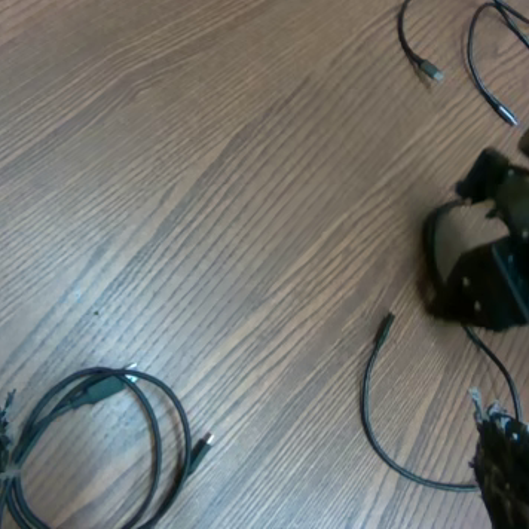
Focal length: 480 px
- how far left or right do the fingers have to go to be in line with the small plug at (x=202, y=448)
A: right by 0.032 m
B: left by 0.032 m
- B
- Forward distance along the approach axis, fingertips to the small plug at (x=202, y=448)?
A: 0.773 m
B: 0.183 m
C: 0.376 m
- B
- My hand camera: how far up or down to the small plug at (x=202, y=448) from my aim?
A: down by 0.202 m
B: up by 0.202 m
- A
